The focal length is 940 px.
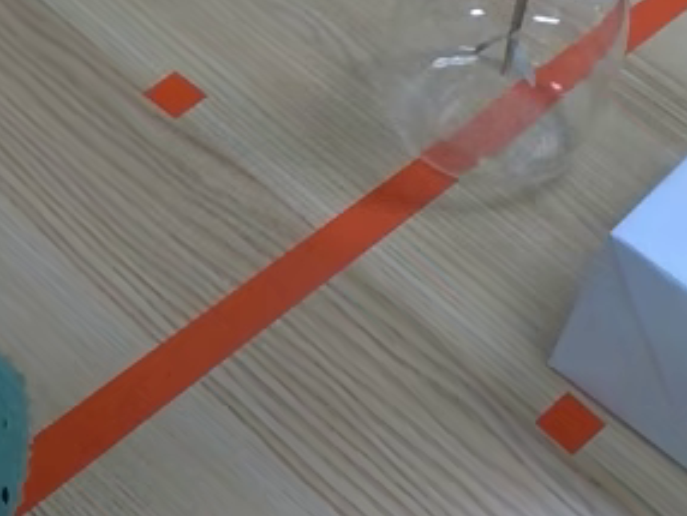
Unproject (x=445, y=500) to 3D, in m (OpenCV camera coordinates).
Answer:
(0.035, 0.083, 0.314)

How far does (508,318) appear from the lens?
0.36 meters

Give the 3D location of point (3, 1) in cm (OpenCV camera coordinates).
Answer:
(-14.6, -11.0, 44.4)

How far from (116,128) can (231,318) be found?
0.10 meters

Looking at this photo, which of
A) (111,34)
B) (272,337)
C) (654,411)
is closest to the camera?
(654,411)

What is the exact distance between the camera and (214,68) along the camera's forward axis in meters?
0.43

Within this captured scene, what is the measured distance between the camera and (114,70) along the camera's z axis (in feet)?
1.39

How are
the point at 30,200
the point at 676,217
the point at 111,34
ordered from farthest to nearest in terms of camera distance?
1. the point at 111,34
2. the point at 30,200
3. the point at 676,217

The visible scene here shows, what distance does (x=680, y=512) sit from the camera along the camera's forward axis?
0.32m

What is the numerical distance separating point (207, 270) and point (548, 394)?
13.6 centimetres

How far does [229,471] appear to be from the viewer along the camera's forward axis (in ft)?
1.04

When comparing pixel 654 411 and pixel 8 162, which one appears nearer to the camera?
pixel 654 411

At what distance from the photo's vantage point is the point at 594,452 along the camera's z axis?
32.8cm

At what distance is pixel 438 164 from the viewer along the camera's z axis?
15.70 inches

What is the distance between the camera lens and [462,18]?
1.148 feet

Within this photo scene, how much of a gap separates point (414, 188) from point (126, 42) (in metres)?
0.14

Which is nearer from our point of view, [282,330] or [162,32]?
[282,330]

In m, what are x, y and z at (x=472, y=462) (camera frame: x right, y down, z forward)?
(0.045, 0.072, 0.323)

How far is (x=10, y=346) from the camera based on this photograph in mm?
340

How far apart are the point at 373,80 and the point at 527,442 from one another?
0.613 feet

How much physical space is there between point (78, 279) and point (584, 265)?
7.71 inches

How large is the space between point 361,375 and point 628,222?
0.365ft
